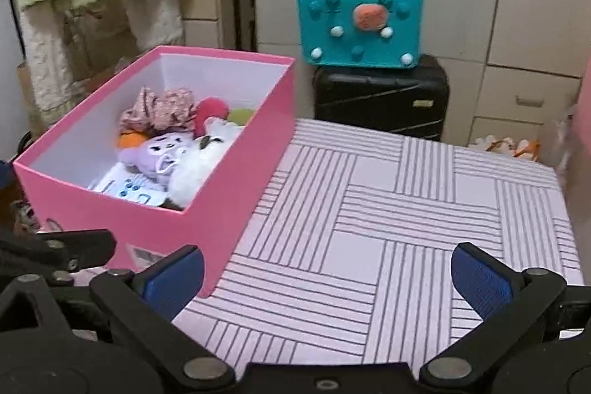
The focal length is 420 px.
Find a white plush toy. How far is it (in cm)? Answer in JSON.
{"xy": [198, 160], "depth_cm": 37.5}
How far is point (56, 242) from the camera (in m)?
0.140
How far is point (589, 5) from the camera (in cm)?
101.0
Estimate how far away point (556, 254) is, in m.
0.399
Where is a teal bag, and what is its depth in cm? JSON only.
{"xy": [352, 23], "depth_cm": 97.5}
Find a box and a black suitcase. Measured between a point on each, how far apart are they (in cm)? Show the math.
Box: at (254, 160), depth ≈ 41.6 cm
Black suitcase: at (392, 101), depth ≈ 104.6 cm
Gap across the image ≈ 28.5 cm
Depth gap = 104.6 - 41.6 = 63.0 cm
Distance = √(gap across the image² + depth gap²) = √(28.5² + 63.0²) = 69.1 cm
